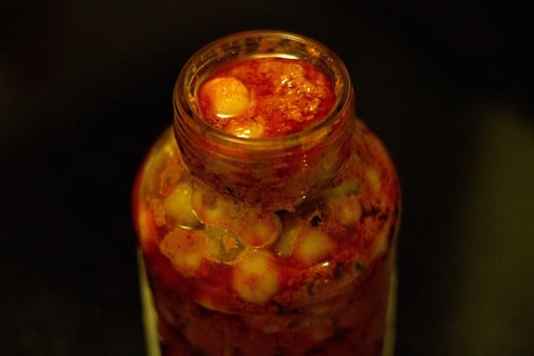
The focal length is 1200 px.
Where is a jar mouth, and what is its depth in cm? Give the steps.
Pixel: (258, 50)
Edge pixels: (174, 89), (349, 78)
Span in pixels = √((349 - 174)² + (89 - 78)²) = 175 px
Physical span ≈ 4.2 cm
Distance from the camera = focal length × physical span / span in pixels = 1200 × 4.2 / 175 = 28.8 cm
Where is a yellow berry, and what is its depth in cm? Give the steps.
Pixel: (255, 278)
Edge pixels: (255, 251), (255, 303)
Span in pixels = 303 - 251 = 52 px
Physical span ≈ 1.2 cm
Distance from the camera = focal length × physical span / span in pixels = 1200 × 1.2 / 52 = 27.7 cm
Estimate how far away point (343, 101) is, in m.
0.28
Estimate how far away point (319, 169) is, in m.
0.28
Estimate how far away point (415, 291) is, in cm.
37.3
